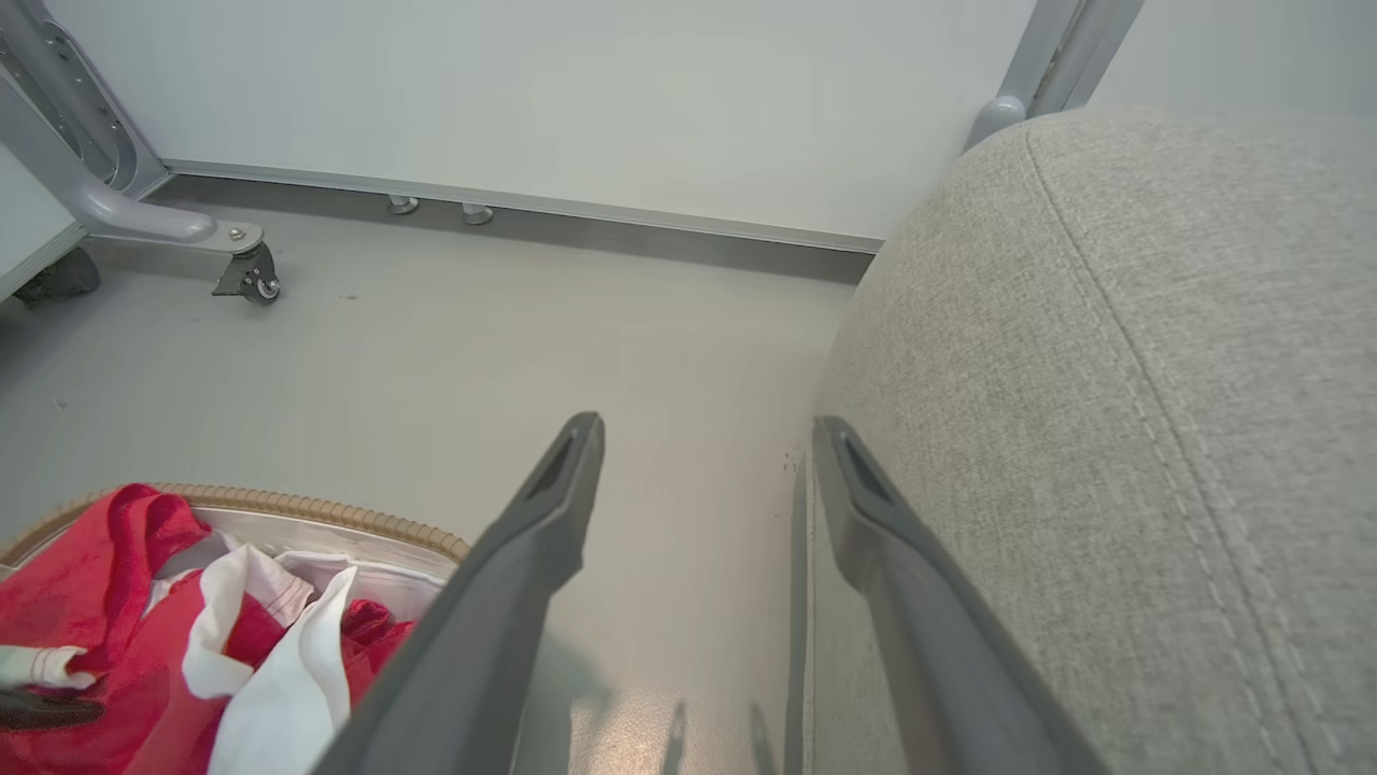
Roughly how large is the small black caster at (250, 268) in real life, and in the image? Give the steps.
True span ≈ 5.7 cm
Edge pixels: (244, 297), (256, 246)
Span in pixels = √((256 - 244)² + (297 - 246)²) = 52 px
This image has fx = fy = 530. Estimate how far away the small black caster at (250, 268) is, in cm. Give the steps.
Distance from the camera = focal length × true span / span in pixels = 530 × 5.7 / 52 = 58.1 cm
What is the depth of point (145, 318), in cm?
57.5
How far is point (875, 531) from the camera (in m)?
0.08
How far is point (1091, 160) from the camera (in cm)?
18.8
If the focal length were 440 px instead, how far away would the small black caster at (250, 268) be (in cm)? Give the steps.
Distance from the camera = focal length × true span / span in pixels = 440 × 5.7 / 52 = 48.2 cm
